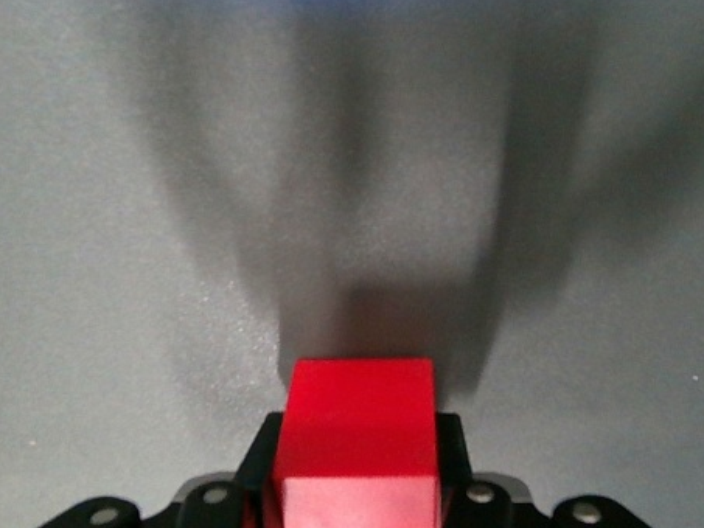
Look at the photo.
Operator: What is the distance between the red cube at (359, 460) and point (686, 239), measured point to point in centimetres?
Robot: The estimated distance from point (686, 239) to the red cube at (359, 460) is 9.0 centimeters.
Operator: how far away is the red cube at (359, 460) from the camera in this shot
I need it in centimetres.
Robot: The estimated depth of the red cube at (359, 460) from the camera is 13.2 centimeters.
Operator: Of point (605, 334) and point (356, 177), which sits deeper in the scene?
Robot: Given point (605, 334) and point (356, 177), the farther one from the lens is point (605, 334).
